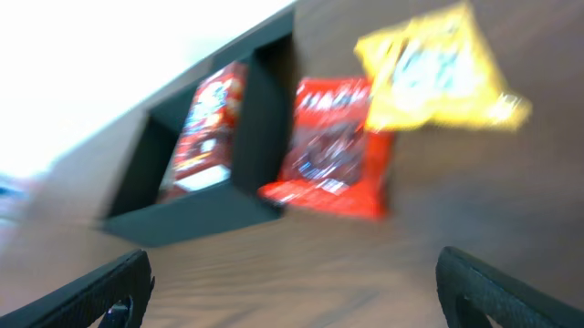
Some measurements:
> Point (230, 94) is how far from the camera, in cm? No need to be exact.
30 cm
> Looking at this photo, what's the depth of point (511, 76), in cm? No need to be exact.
24 cm
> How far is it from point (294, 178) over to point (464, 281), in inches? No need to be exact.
7 in
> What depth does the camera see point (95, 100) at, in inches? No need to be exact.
30 in
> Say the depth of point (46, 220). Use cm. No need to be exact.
66 cm
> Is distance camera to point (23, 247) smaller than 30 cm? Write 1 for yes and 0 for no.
0
